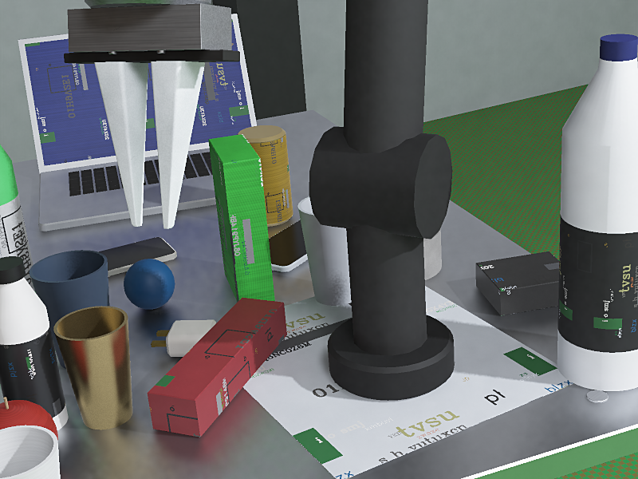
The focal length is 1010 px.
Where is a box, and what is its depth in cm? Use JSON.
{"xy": [217, 367], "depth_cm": 92.4}
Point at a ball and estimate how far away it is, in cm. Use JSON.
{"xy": [149, 283], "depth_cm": 110.2}
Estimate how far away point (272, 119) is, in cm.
179.9
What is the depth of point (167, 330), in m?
1.05
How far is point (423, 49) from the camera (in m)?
0.86
